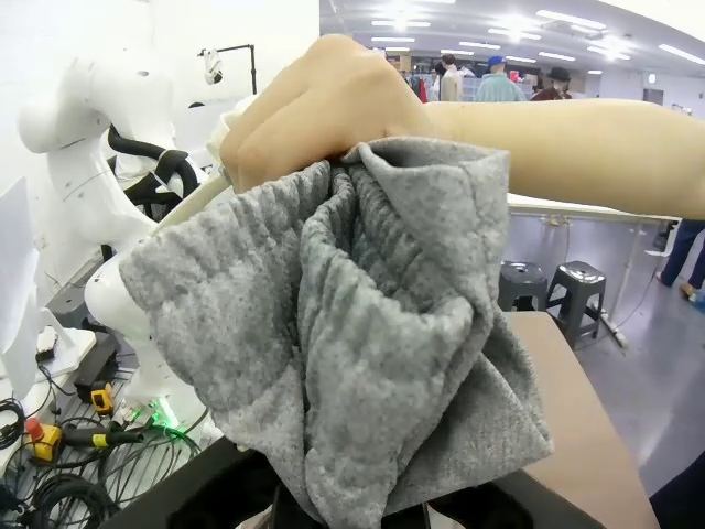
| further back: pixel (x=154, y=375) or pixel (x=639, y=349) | pixel (x=639, y=349) |
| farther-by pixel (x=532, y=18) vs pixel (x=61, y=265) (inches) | 73.4 |
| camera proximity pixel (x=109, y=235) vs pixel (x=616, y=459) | pixel (x=616, y=459) |
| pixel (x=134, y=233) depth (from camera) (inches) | 25.3 |
